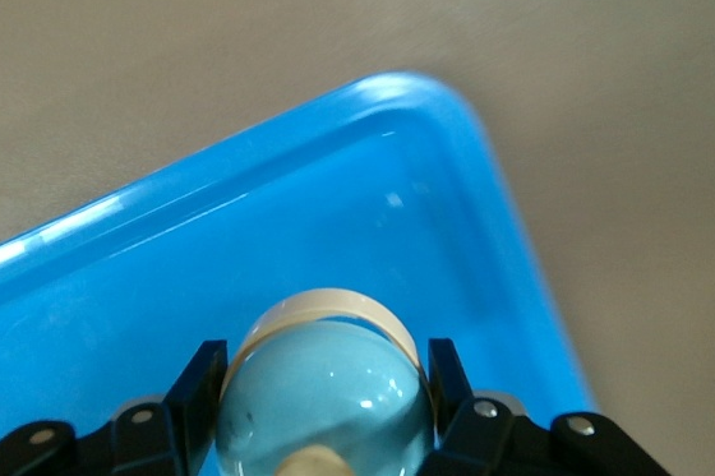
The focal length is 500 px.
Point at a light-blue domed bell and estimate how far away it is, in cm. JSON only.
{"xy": [332, 383], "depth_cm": 12.1}
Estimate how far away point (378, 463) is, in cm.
11.9
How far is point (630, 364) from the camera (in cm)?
24.4
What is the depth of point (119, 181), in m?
0.215
